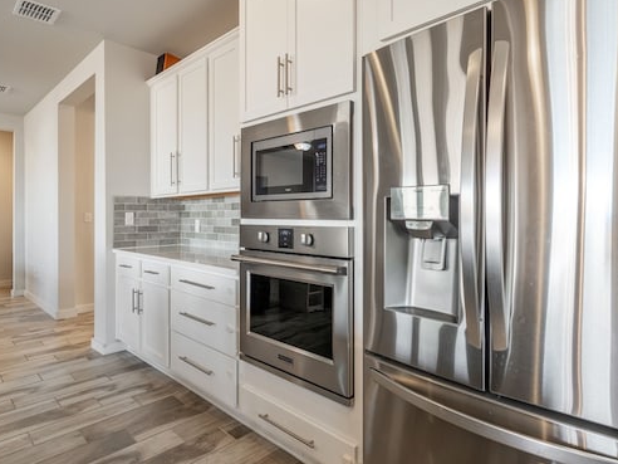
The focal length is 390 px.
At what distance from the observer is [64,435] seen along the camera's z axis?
217 centimetres

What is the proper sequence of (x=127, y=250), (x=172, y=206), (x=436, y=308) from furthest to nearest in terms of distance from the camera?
(x=172, y=206)
(x=127, y=250)
(x=436, y=308)

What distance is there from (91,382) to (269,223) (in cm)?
198

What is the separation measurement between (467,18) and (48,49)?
12.3 ft

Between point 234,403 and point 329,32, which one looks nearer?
point 329,32

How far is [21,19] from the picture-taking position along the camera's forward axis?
2948 millimetres

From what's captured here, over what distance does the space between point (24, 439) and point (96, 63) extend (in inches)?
113

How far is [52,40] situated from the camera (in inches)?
130

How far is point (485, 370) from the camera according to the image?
42.1 inches

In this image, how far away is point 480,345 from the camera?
1.07 metres

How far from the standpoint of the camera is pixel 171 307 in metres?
2.68

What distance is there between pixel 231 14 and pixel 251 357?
7.91 ft

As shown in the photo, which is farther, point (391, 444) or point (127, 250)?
point (127, 250)

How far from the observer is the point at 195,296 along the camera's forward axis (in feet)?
7.99

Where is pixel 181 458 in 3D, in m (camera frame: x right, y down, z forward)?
(-0.61, 1.09, 1.95)

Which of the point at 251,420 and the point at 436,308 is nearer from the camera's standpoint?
the point at 436,308

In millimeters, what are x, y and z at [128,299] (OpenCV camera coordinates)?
(-1429, 536, 3197)

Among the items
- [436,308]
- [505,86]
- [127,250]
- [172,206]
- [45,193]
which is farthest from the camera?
[45,193]

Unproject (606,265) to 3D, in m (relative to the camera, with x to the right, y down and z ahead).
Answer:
(0.67, 0.08, 0.86)

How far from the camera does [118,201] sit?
3.37 m

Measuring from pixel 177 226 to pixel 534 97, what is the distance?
3388mm

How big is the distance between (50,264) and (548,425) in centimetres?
523

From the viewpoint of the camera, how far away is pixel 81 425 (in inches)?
89.3
